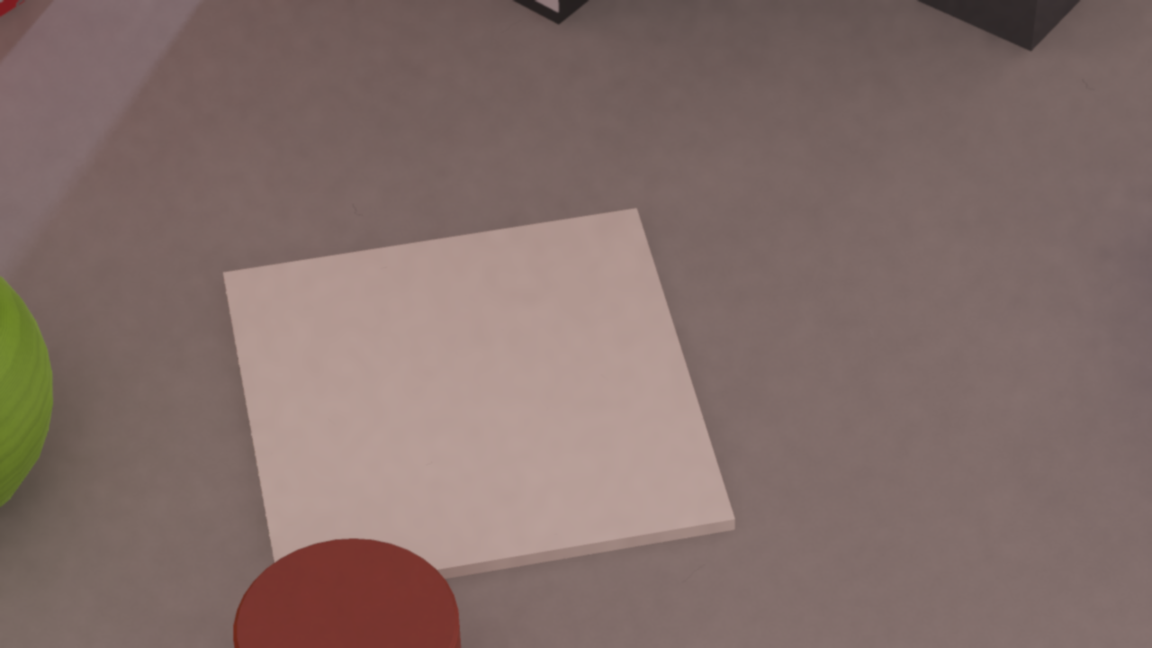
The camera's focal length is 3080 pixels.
1. How much is the distance from the tile seen at (x=476, y=398) to the spot at (x=552, y=262)?
Estimated: 4.9 cm.
2. What is the distance between the camera and the tile seen at (x=476, y=398)?
I'd say 74.4 cm.
3. what depth is the spot at (x=447, y=376) at
The depth is 74.9 cm.
4. From this vantage point, how far off is the spot at (x=552, y=262)?
About 77.5 cm from the camera.
